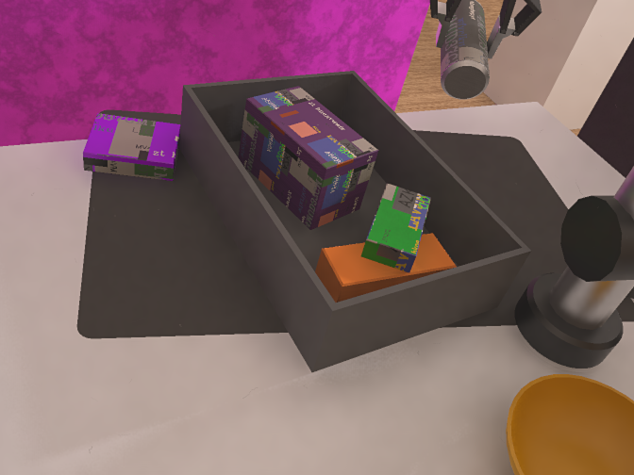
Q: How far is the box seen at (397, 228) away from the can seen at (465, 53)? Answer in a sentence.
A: I get 25.7 cm.
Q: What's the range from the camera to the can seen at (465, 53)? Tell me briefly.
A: Roughly 67.9 cm.
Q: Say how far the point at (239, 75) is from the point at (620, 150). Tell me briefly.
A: Best guess: 62.6 cm.
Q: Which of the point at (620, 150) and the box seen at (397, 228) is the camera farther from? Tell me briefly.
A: the point at (620, 150)
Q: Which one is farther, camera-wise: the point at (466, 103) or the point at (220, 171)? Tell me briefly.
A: Farther: the point at (466, 103)
